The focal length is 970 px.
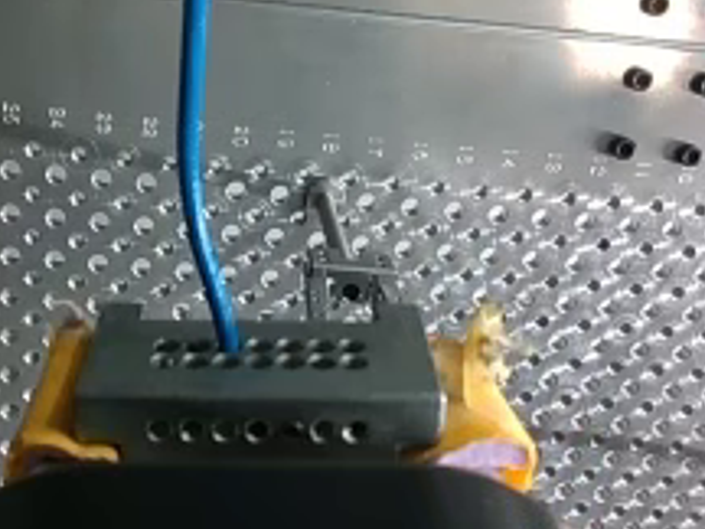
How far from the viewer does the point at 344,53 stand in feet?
1.39

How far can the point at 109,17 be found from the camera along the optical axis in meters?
0.41

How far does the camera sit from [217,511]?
0.269 feet

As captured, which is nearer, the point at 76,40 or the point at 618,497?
the point at 76,40

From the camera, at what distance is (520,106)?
440mm

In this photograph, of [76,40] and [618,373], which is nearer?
[76,40]

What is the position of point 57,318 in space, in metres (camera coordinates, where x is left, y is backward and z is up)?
(0.139, -0.449, -0.025)

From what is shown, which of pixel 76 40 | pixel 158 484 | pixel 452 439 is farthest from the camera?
pixel 76 40

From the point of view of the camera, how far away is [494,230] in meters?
0.46

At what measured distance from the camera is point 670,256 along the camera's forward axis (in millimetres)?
472

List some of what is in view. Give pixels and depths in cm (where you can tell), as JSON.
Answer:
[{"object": "grey connector", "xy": [252, 406], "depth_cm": 11.4}, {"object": "cable", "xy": [197, 83]}]

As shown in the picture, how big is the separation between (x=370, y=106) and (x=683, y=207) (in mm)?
152

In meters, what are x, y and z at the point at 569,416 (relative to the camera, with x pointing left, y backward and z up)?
(-0.107, -0.495, -0.075)

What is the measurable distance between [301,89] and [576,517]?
0.863 feet

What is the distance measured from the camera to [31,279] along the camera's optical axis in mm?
444

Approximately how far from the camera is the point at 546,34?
0.43 meters

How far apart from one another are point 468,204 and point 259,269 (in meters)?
0.10

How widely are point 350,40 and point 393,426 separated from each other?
1.069 ft
